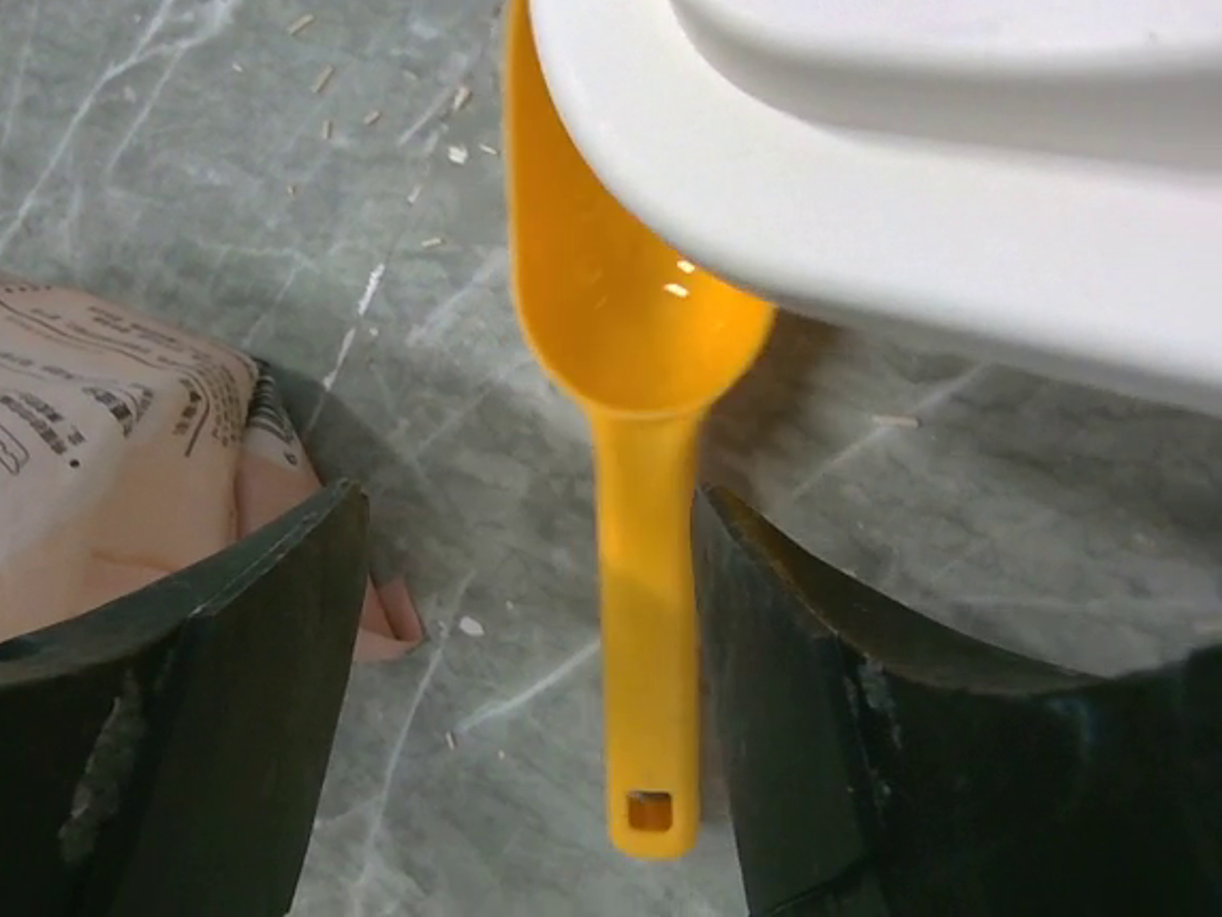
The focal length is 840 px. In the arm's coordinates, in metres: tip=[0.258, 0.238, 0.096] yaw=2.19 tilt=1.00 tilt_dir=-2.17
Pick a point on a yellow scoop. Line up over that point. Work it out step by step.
Yellow scoop: pixel (635, 351)
Going straight down, the gripper lands at: (619, 491)
Offset right in the image ≈ 0.006 m
Offset up in the image ≈ 0.030 m
Image right, in the arm's axes = (cos(yaw), sin(yaw)) = (cos(2.19), sin(2.19)) = (-0.580, 0.814)
Image up, in the arm's axes = (-sin(yaw), cos(yaw)) = (-0.814, -0.580)
Move = offset right × image right + offset up × image up = 0.006 × (-0.580, 0.814) + 0.030 × (-0.814, -0.580) = (-0.028, -0.013) m
Target = tip + move = (0.258, 0.238) + (-0.028, -0.013) = (0.230, 0.225) m
Distance to move = √((-0.028)² + (-0.013)²) = 0.031 m
Already lined up (within 0.02 m)? 0.031 ≥ 0.02, so no
